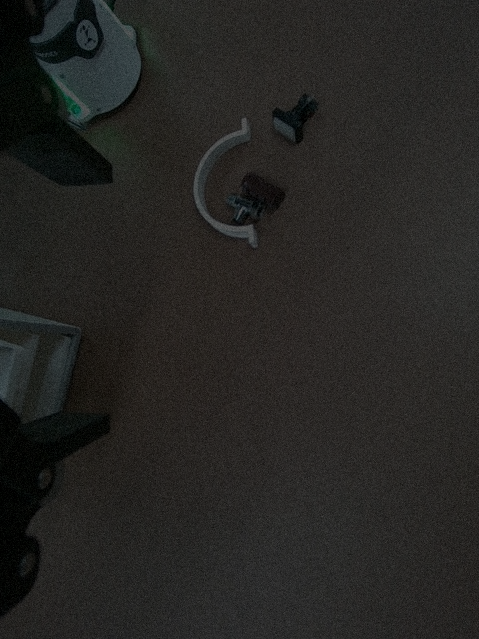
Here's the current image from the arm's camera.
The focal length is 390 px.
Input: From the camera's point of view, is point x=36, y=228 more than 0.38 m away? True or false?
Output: true
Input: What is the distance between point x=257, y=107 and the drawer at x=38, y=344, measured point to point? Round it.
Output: 0.50 m or so.
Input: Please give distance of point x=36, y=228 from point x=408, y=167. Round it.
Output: Around 0.64 m.
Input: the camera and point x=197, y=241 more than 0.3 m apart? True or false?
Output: true
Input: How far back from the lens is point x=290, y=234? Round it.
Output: Estimated at 0.55 m.
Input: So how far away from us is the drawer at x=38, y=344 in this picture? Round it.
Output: Looks like 0.59 m.
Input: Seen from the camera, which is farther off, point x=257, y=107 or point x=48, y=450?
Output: Point x=257, y=107 sits farther back.
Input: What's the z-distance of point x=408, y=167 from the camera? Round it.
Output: About 0.51 m.
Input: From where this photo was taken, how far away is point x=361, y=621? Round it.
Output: Roughly 0.46 m.
